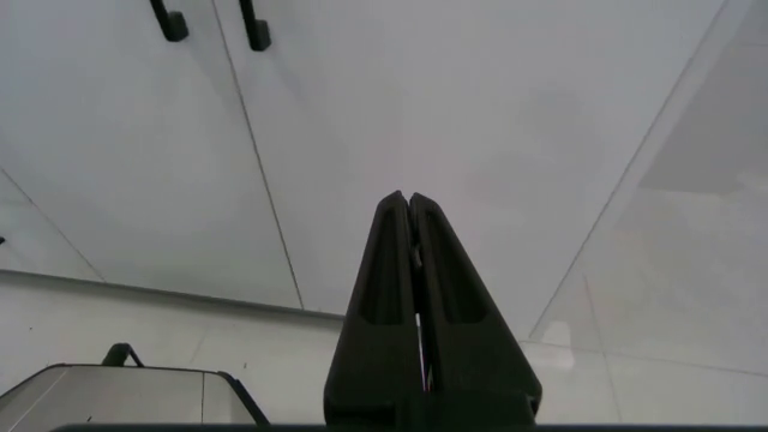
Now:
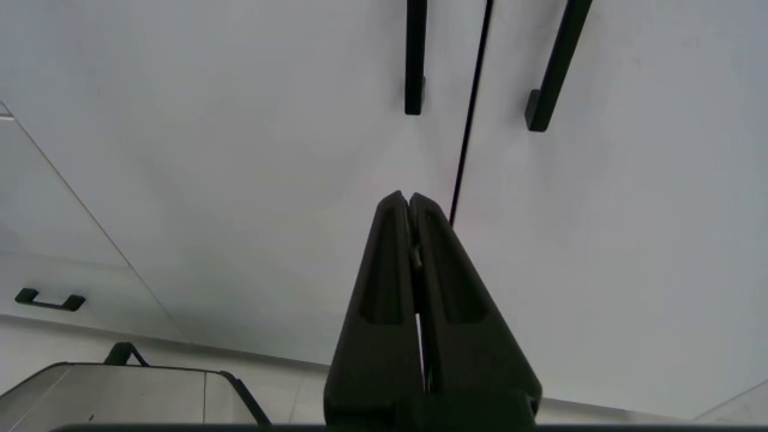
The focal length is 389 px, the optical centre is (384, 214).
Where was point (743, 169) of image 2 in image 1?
[418, 73]
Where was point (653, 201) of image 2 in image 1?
[376, 105]
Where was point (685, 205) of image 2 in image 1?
[399, 108]
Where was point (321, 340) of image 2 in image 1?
[211, 268]
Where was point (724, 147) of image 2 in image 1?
[394, 54]
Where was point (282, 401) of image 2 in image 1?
[196, 335]
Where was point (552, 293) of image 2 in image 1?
[354, 201]
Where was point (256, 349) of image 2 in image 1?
[167, 284]
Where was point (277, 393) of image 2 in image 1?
[193, 329]
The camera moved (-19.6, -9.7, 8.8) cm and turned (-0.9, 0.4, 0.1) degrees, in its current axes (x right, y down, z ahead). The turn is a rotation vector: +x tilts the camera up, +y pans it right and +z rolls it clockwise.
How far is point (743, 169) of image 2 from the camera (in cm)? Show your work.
Same point in image 1: (418, 73)
Lens distortion: small
Without the rotation = (418, 73) rotated by (0.9, -0.4, -0.1) degrees = (415, 66)
Shift in x = 415 - 743 = -328 px
Pixels from centre = 415 - 384 = 31 px
Depth = (focal length * move right - pixels from centre * move ahead) / shift = (389 * (-19.6) - 31 * 8.8) / (-328) = (-7624.4 - 272.8) / (-328) = -7897.2 / (-328) = 24.1 cm
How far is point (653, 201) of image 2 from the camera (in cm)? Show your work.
Same point in image 1: (376, 105)
Lens distortion: small
Without the rotation = (376, 105) rotated by (0.9, -0.4, -0.1) degrees = (373, 98)
Shift in x = 373 - 653 = -280 px
Pixels from centre = 373 - 384 = -11 px
Depth = (focal length * move right - pixels from centre * move ahead) / shift = (389 * (-19.6) - (-11) * 8.8) / (-280) = (-7624.4 - (-96.8)) / (-280) = -7527.6 / (-280) = 26.9 cm
